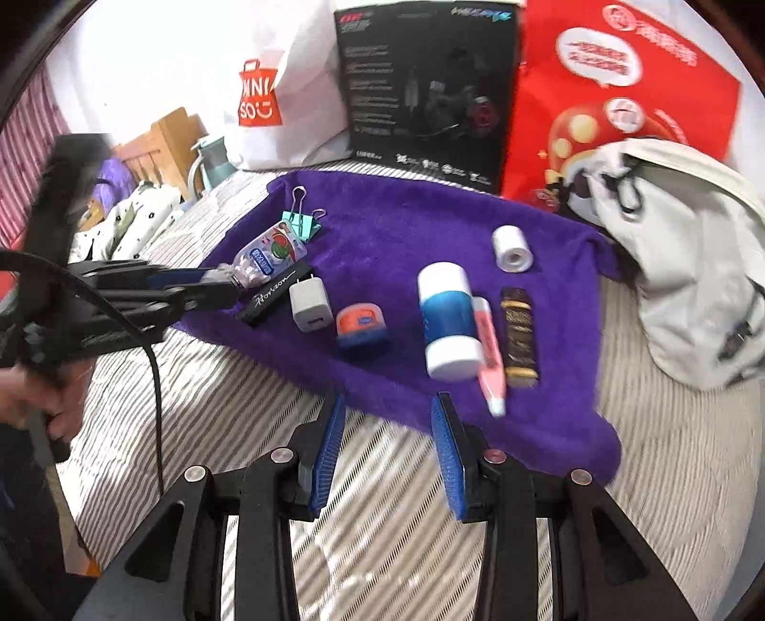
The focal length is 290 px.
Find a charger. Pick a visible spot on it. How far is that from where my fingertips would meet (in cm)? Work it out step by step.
Where the fingertips would meet: pixel (390, 405), depth ~ 12.9 cm
Charger: pixel (310, 301), depth ~ 20.3 cm
Forward = object depth - fingertip depth = 20.3 - 12.9 = 7.4 cm
Right of the fingertips ~ -5.7 cm
Down from the fingertips ~ -5.3 cm
Straight-line distance = sqrt(forward**2 + right**2 + down**2) = sqrt(7.4**2 + (-5.7)**2 + (-5.3)**2) = 10.7 cm
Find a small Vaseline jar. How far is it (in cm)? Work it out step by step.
Position in the image: (361, 325)
Opposite edges: (336, 329), (384, 321)
Span in pixels = sqrt((384 - 336)**2 + (329 - 321)**2) = 49 px
True span ~ 3.3 cm
Distance = focal length * true span / span in pixels = 290 * 3.3 / 49 = 19.5 cm
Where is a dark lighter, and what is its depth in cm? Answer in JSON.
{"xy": [519, 335], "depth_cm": 19.2}
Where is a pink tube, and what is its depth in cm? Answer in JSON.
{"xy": [490, 358], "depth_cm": 18.3}
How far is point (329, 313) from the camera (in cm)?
21.1
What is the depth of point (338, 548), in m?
0.137
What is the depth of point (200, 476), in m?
0.062
